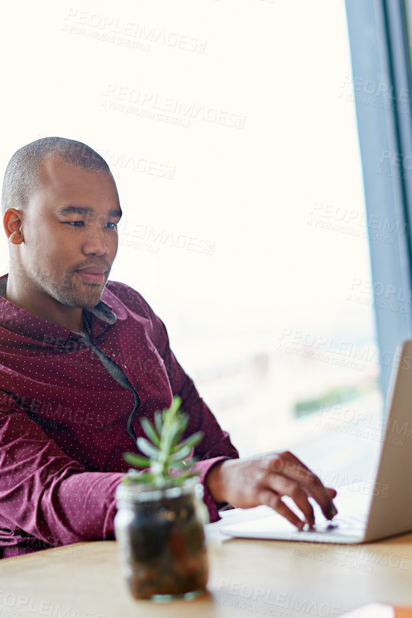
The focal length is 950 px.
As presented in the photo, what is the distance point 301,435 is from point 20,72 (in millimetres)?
1435

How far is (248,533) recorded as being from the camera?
1208 mm

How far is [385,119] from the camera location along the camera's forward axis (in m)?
3.31

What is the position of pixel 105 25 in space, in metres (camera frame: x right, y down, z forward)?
(-0.28, -0.78, 2.62)

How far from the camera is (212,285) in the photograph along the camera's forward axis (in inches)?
111

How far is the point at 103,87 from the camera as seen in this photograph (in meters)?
2.62

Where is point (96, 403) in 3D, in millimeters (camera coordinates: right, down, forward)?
(-190, 165, 1672)

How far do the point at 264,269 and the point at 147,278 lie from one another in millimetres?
453

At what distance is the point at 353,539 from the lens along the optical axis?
112 centimetres

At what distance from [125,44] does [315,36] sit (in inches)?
30.9

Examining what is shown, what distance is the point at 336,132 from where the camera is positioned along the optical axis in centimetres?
320

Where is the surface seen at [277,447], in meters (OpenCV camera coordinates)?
(0.23, 0.44, 3.03)

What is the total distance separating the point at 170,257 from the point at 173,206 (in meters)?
0.15

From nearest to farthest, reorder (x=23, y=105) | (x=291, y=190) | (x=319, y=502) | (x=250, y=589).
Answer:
(x=250, y=589) → (x=319, y=502) → (x=23, y=105) → (x=291, y=190)

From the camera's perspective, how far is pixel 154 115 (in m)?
2.71

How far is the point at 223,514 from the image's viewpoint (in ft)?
5.11

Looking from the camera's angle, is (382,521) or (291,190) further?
(291,190)

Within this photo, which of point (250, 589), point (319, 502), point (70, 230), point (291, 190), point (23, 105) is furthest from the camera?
point (291, 190)

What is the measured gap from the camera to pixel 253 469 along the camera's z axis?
1.20 meters

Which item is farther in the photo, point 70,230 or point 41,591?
point 70,230

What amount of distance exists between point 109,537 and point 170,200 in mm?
1600

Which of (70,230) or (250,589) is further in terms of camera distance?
(70,230)

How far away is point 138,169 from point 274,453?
1615 millimetres
